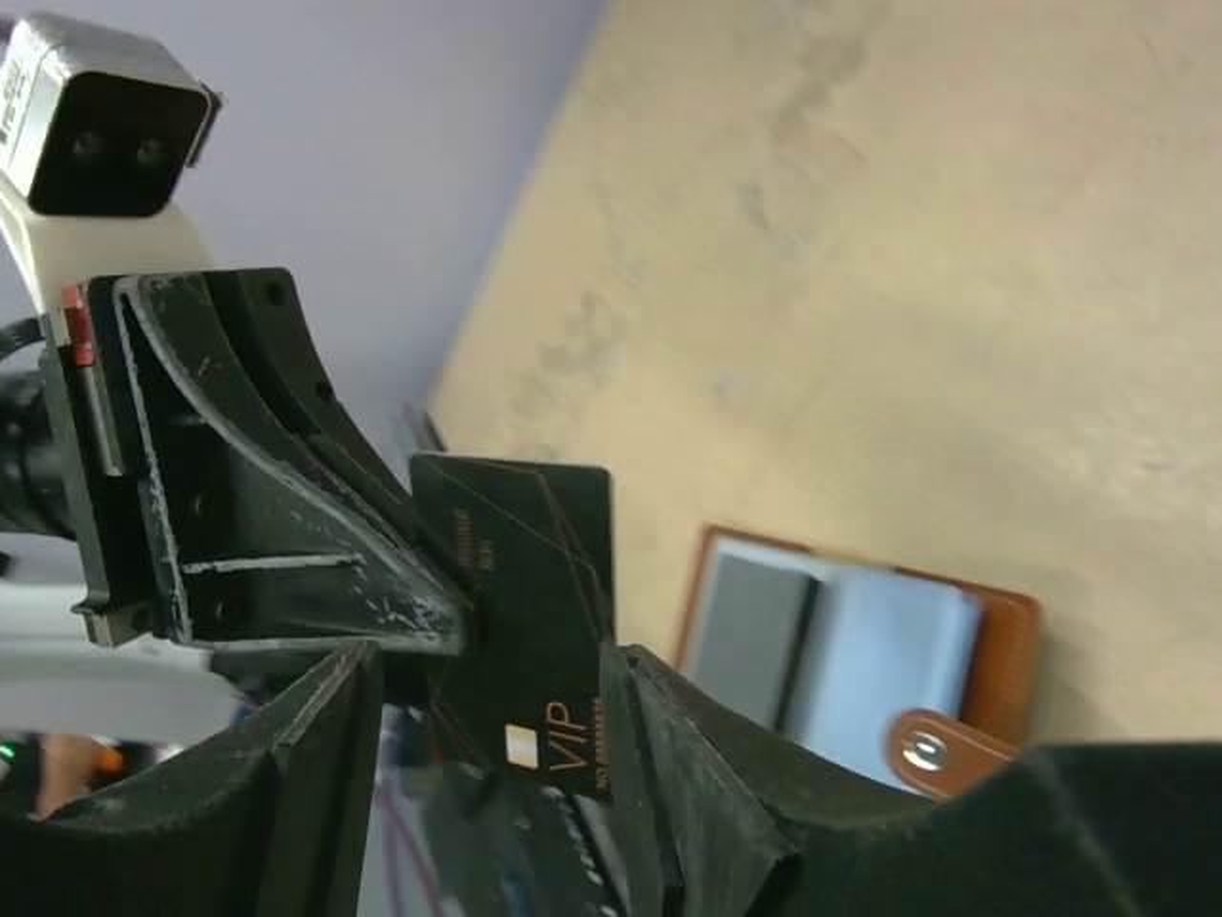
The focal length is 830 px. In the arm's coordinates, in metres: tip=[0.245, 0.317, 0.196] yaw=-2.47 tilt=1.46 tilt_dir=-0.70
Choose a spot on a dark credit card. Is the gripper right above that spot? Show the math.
Dark credit card: at (520, 514)
Where the gripper would land: (1065, 733)
Offset right in the image: about -0.025 m
Offset up in the image: about 0.038 m
Image right, in the arm's axes = (cos(yaw), sin(yaw)) = (cos(-2.47), sin(-2.47)) = (-0.783, -0.622)
Image up, in the arm's axes = (-sin(yaw), cos(yaw)) = (0.622, -0.783)
Move = offset right * image right + offset up * image up = -0.025 * (-0.783, -0.622) + 0.038 * (0.622, -0.783) = (0.043, -0.014) m
Goal = tip + move = (0.245, 0.317) + (0.043, -0.014) = (0.288, 0.303) m
Distance to move = sqrt(0.043^2 + (-0.014)^2) = 0.045 m
Lined up (within 0.02 m)? 0.045 >= 0.02, so no
